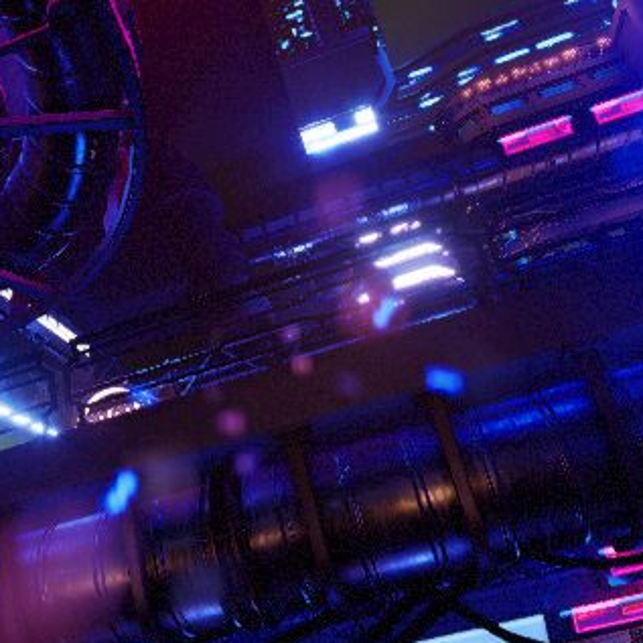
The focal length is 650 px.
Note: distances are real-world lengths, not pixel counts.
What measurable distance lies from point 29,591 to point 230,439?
2865 mm

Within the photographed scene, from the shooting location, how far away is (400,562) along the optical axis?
6.48 metres

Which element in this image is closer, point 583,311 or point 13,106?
point 583,311

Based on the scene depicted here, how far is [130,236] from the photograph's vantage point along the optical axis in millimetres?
51848

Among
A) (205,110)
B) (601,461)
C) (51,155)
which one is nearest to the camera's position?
(601,461)

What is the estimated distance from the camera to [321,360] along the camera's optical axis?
22.6 ft

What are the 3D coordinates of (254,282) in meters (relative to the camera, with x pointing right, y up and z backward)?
(-0.81, 0.41, -7.68)

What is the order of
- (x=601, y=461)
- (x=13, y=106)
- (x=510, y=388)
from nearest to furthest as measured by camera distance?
(x=601, y=461), (x=510, y=388), (x=13, y=106)

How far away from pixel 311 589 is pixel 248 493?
120cm

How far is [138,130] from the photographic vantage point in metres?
8.47

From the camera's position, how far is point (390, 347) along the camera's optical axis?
6.83 m

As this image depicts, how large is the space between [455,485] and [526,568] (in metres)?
16.2

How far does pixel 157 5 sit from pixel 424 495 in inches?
2562

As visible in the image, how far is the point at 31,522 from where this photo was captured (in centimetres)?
794

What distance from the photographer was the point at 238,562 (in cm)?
642

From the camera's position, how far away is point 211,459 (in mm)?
7361

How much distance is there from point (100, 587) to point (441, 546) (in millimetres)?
3650

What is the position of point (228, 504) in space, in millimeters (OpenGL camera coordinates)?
(-1008, -1974, -6703)

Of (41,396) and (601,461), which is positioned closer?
(601,461)

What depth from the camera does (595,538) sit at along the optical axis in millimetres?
6663

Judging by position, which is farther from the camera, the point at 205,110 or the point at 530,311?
the point at 205,110

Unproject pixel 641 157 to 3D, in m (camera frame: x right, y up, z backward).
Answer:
(3.38, 1.69, -7.45)

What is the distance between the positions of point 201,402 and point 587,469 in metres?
3.94
